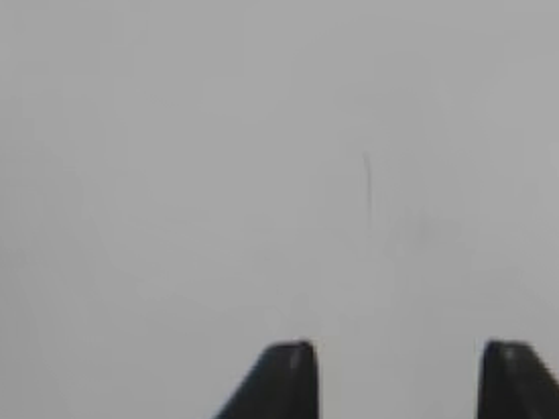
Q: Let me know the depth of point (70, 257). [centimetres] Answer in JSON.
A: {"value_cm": 46.2}
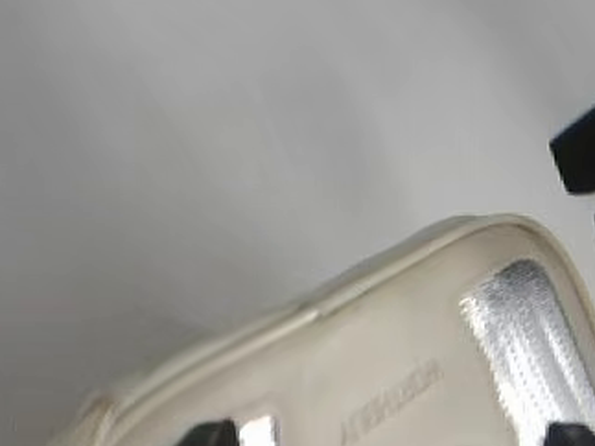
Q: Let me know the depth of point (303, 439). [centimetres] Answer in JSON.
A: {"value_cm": 22.4}
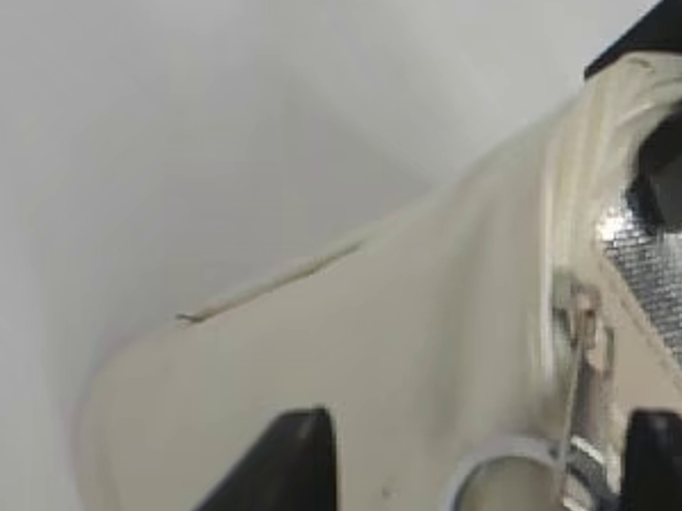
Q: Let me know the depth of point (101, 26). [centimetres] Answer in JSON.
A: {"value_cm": 28.9}
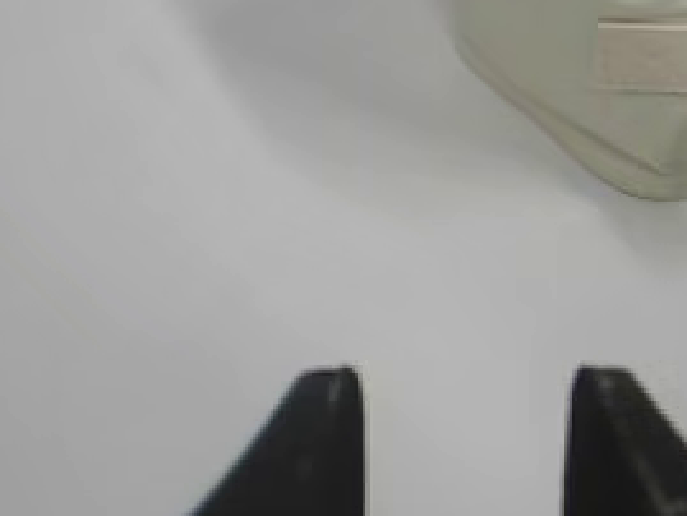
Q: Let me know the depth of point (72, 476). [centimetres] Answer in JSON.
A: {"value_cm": 40.7}
